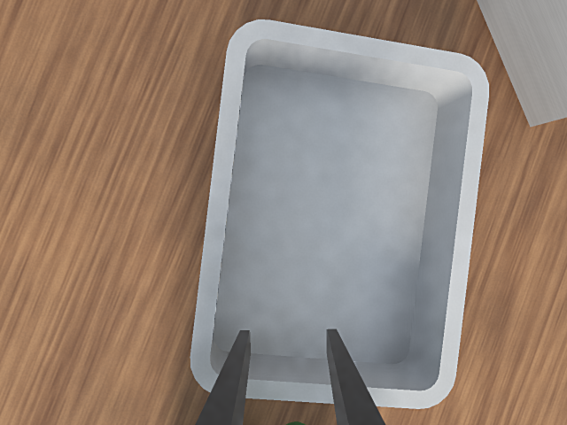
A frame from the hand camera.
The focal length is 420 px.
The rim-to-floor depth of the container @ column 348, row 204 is 3.0 cm.
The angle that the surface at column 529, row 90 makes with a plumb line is 0°.
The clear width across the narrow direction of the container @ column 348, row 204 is 9.6 cm.
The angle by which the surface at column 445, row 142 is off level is 90°.
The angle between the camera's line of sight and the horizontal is 83°.
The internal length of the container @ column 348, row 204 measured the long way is 13.5 cm.
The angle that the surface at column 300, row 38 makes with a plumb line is 90°.
